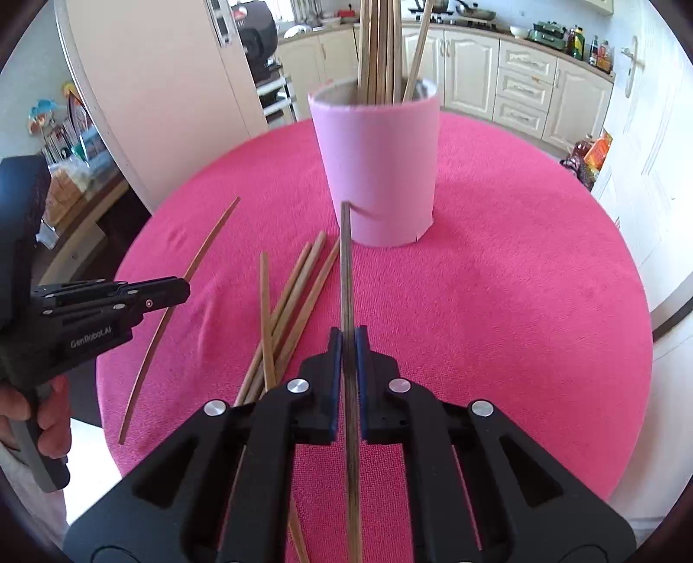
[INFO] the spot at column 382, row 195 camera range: 16.3 cm
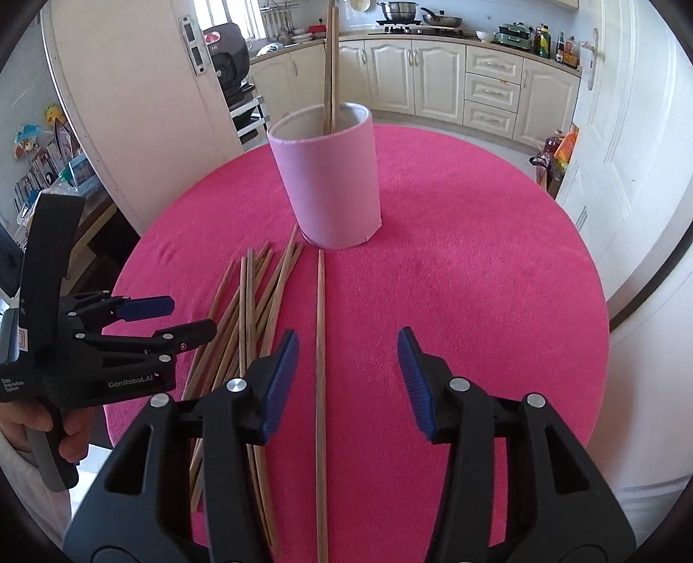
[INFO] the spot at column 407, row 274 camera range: 20.1 cm
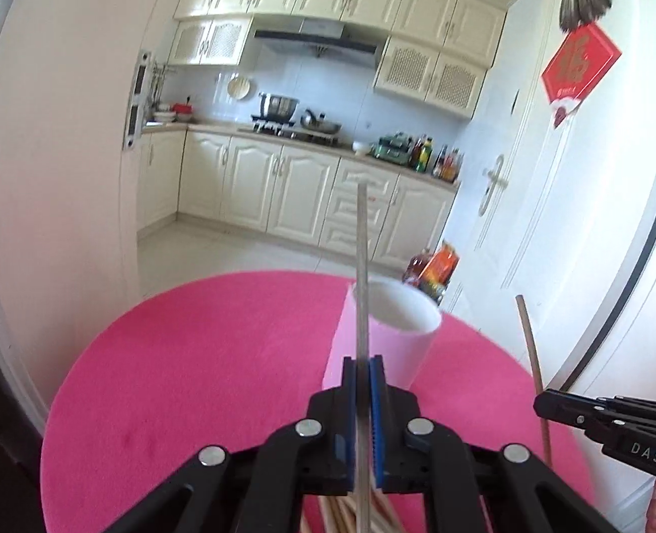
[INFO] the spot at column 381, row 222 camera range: 203.5 cm
